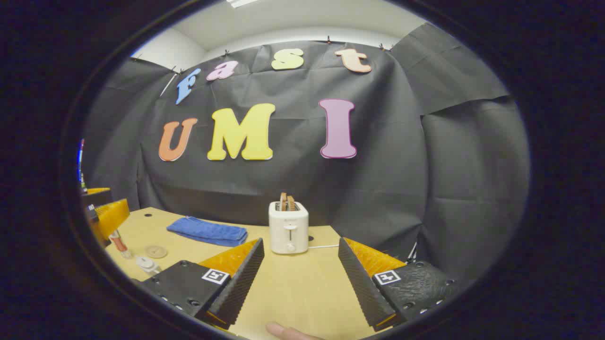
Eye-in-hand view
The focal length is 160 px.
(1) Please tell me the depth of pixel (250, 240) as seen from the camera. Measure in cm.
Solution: approx. 51.7 cm
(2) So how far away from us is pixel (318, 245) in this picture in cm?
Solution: approx. 49.5 cm
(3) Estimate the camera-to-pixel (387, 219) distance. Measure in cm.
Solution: approx. 57.6 cm
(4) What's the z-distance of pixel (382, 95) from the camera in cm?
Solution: approx. 58.3 cm
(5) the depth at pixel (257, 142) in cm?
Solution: approx. 65.3 cm
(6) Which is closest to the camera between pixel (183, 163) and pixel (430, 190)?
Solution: pixel (430, 190)
